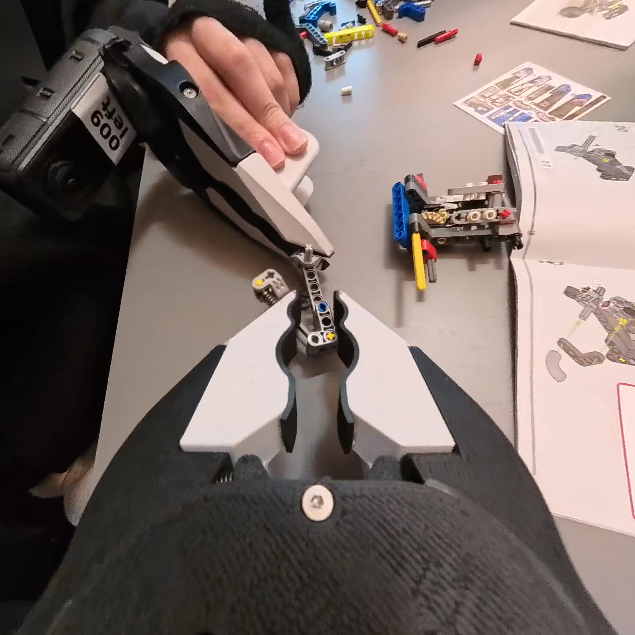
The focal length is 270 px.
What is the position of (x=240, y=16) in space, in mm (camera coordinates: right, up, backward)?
(-43, 166, -147)

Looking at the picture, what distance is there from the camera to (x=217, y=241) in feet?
0.690

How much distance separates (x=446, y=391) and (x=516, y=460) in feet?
0.071

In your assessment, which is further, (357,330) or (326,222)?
(326,222)

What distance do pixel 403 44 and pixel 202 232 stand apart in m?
0.292

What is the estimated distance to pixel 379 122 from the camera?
0.781 feet

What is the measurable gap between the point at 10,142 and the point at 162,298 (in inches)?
4.09

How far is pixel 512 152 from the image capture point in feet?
0.621

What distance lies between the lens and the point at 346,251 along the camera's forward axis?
190 mm

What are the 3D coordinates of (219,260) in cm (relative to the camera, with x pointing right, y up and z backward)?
(-7.5, 4.3, -20.2)

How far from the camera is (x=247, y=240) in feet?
0.676

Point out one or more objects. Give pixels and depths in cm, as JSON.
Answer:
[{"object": "sticker sheet", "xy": [529, 96], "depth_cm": 22.3}, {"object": "grey subassembly", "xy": [317, 309], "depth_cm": 14.1}, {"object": "open instruction booklet", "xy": [567, 309], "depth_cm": 14.7}, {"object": "larger built chassis", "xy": [457, 216], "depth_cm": 16.2}]

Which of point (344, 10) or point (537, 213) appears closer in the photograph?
point (537, 213)

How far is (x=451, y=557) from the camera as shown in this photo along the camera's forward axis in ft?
0.142

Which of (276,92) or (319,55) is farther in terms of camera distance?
(319,55)

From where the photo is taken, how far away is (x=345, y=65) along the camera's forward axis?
0.916 ft

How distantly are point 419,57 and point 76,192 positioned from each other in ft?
1.073

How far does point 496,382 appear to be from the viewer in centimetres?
14.3
